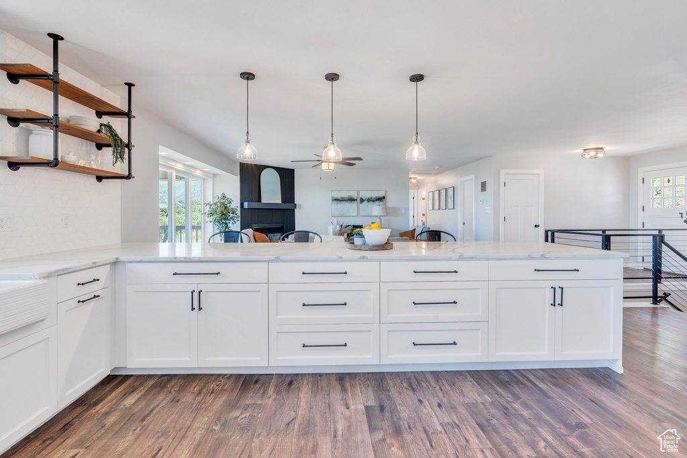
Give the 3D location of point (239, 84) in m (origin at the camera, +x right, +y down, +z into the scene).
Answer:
(-0.91, -1.27, 2.98)

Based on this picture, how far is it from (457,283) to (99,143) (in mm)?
2975

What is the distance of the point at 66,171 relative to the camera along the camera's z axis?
2.49m

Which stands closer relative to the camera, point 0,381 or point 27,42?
point 0,381

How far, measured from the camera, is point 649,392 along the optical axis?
2.04 metres

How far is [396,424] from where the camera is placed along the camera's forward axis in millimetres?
1730

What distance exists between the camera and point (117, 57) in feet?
7.91

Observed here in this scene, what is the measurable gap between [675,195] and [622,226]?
108 centimetres

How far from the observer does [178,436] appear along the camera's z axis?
164 cm

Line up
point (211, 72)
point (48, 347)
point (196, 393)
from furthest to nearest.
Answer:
point (211, 72) → point (196, 393) → point (48, 347)

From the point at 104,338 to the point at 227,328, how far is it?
0.73m

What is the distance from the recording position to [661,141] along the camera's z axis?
5316 mm

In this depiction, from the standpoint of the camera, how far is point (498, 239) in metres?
6.65

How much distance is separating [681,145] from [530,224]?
8.35 ft

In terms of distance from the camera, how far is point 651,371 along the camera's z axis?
230 centimetres

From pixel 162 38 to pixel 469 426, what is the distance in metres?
2.90

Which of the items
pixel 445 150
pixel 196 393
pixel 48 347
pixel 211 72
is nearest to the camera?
pixel 48 347

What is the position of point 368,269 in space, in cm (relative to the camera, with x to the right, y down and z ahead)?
(16, 26, 220)

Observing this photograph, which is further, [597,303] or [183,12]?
[597,303]

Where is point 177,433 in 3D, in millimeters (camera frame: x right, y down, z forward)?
(-812, 1001, 1659)

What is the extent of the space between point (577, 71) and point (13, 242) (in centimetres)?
416

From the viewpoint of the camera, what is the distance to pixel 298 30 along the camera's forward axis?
211 cm

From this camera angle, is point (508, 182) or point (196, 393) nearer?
point (196, 393)
